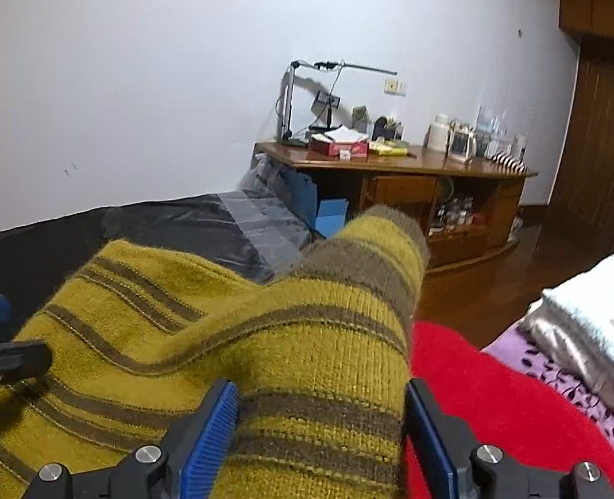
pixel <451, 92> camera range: 2.2 m
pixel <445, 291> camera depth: 1.8 m
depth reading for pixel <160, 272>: 0.2 m
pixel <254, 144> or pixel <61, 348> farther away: pixel <254, 144>
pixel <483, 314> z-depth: 1.7 m
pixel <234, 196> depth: 0.6 m
